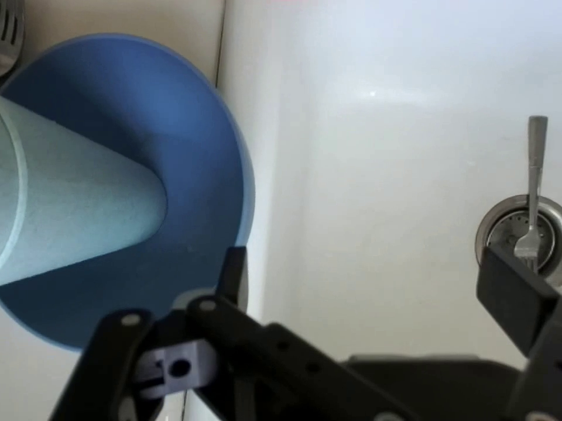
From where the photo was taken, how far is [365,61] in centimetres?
46.2

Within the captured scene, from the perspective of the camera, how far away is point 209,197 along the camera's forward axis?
28.6cm

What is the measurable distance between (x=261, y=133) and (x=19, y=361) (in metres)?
0.233

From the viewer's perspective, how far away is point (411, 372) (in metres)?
0.091

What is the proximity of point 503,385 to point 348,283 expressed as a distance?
1.299 ft

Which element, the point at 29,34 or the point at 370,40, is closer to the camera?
the point at 29,34

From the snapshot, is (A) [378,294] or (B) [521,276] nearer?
(B) [521,276]

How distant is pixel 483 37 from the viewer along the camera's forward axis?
0.456m

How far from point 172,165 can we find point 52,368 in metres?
0.166

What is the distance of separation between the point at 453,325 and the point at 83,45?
0.443 m

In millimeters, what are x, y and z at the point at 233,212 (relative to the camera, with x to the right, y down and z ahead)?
(-30, 1, 275)

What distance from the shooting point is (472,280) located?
480mm

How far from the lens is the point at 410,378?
0.090 m

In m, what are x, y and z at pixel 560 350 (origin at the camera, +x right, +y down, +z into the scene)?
(0.058, 0.029, 0.088)

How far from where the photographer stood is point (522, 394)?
7.4 cm

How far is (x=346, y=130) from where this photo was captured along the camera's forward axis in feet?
1.569

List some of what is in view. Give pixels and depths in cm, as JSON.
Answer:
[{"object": "fork", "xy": [535, 152], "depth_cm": 47.3}]

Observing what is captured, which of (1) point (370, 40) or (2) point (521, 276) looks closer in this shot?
(2) point (521, 276)
